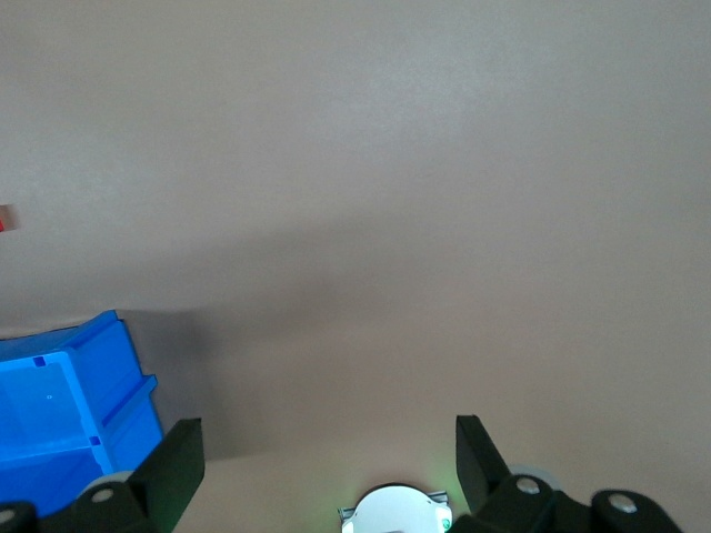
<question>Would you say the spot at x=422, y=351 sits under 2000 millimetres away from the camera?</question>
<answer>yep</answer>
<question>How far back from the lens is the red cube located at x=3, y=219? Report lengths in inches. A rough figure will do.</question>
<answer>24 inches</answer>
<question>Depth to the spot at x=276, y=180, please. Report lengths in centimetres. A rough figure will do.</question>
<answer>59 centimetres</answer>
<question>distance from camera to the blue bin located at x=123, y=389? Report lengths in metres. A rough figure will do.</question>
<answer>0.61 metres</answer>
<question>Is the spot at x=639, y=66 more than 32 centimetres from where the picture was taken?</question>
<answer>yep</answer>
